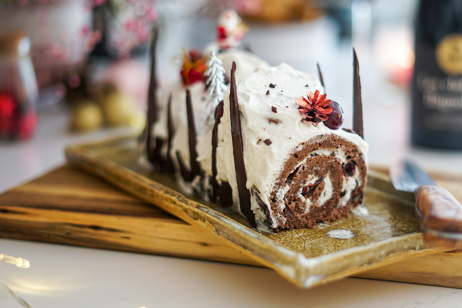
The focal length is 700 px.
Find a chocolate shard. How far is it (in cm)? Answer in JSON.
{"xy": [239, 152], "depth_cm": 56.6}
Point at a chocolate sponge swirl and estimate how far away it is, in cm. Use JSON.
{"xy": [318, 183], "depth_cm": 57.4}
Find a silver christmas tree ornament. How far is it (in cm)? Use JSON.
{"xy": [214, 85], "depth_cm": 60.9}
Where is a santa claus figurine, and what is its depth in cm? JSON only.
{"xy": [230, 29], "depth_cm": 72.3}
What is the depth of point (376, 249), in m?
0.498
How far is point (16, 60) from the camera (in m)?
0.887
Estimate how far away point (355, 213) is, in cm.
60.3
